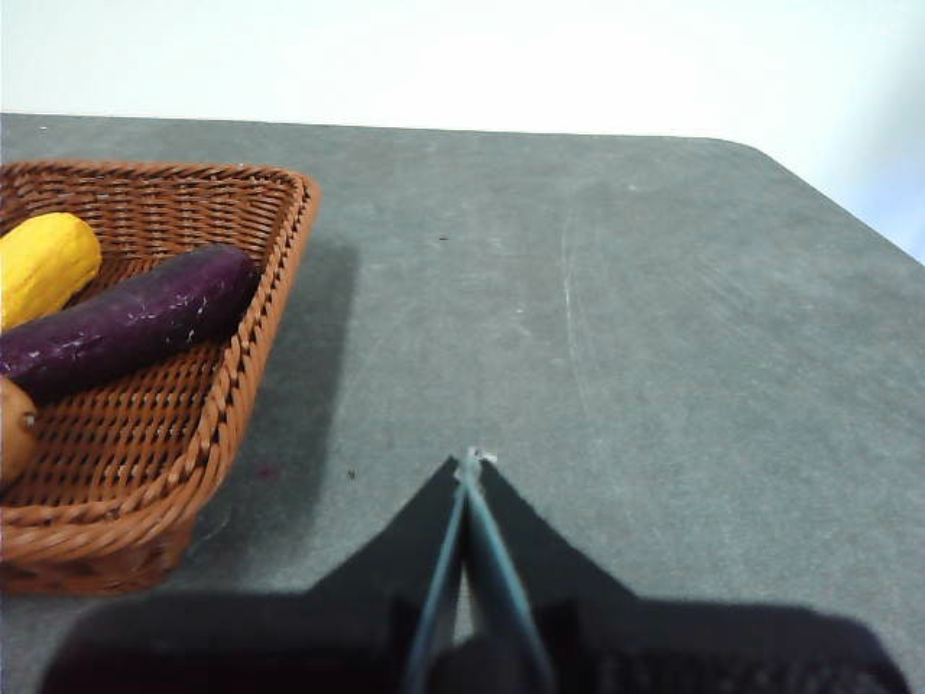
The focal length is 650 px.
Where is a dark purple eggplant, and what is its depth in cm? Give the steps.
Pixel: (146, 318)
Endpoints: (114, 285), (144, 365)
Size in pixels = sqrt((144 - 114)**2 + (365 - 285)**2) = 85 px
True size ~ 4.0 cm
Distance = focal length * true size / size in pixels = 650 * 4.0 / 85 = 30.6 cm
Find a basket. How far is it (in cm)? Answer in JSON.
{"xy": [136, 451], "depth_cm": 27.2}
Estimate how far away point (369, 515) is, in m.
0.26
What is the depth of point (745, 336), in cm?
40.0
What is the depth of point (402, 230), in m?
0.49
